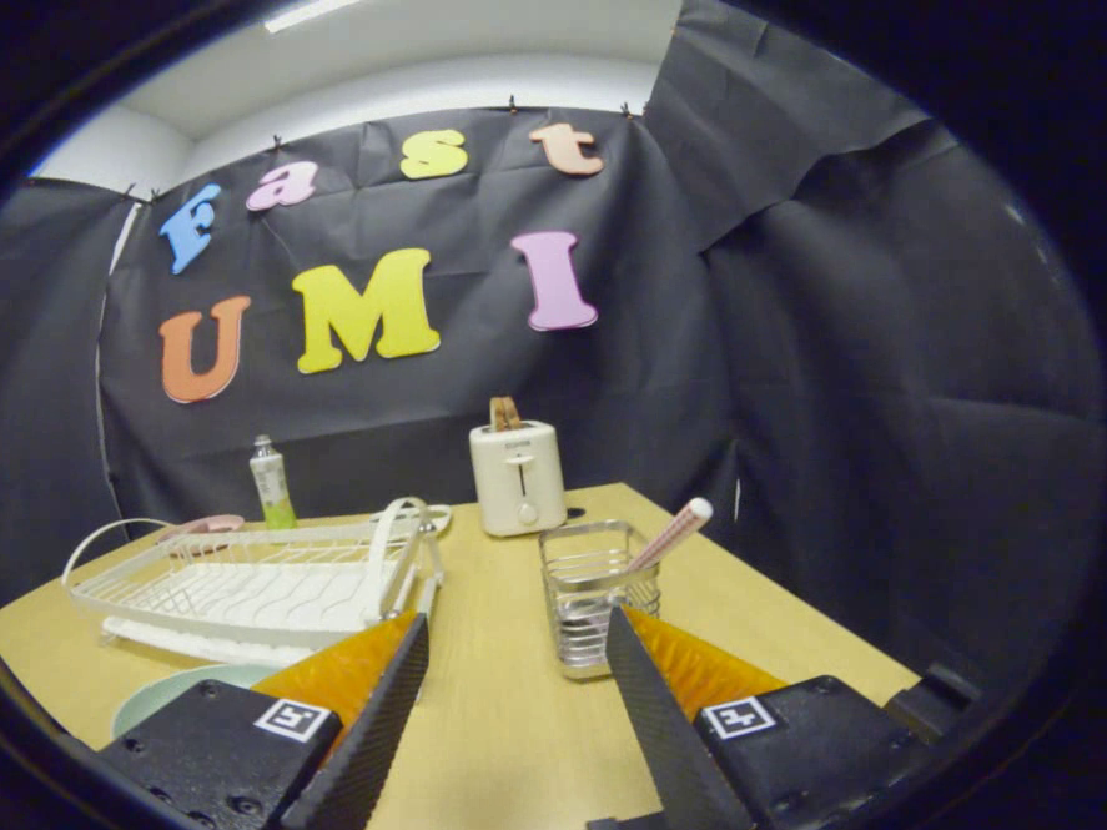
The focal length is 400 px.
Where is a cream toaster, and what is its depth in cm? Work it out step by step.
Pixel: (518, 477)
Edge pixels: (476, 484), (561, 471)
Span in pixels = √((561 - 476)² + (484 - 471)²) = 86 px
Real span ≈ 12.0 cm
Depth = focal length × real span / span in pixels = 400 × 12.0 / 86 = 55.8 cm
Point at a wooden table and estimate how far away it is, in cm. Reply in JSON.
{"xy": [497, 737], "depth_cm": 17.7}
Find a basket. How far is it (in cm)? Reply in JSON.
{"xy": [590, 593], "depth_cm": 22.0}
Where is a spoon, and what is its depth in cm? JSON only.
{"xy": [672, 533], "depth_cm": 18.9}
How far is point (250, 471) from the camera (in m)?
0.829
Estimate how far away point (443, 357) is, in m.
0.871
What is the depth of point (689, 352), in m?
0.887
